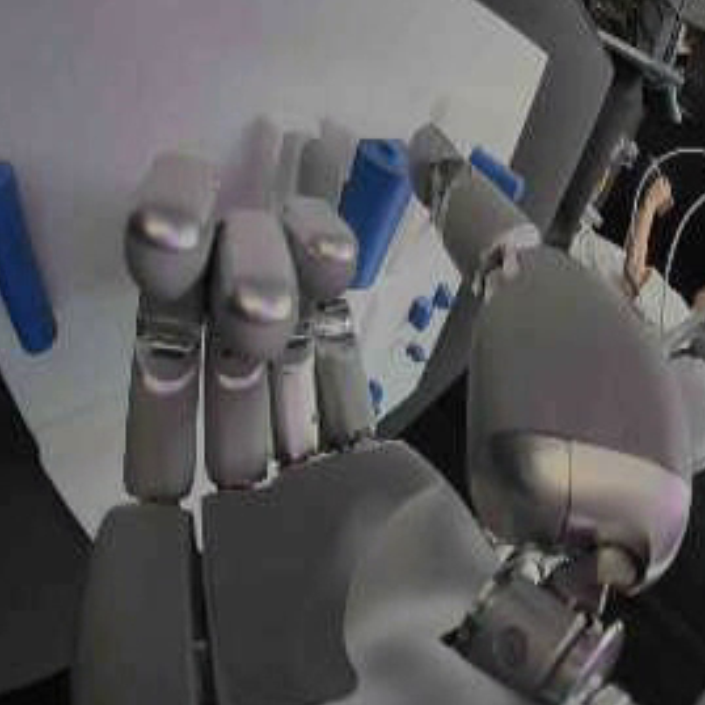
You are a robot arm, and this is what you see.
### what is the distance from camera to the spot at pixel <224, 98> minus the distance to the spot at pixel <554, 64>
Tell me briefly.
Approximately -15.2 centimetres.

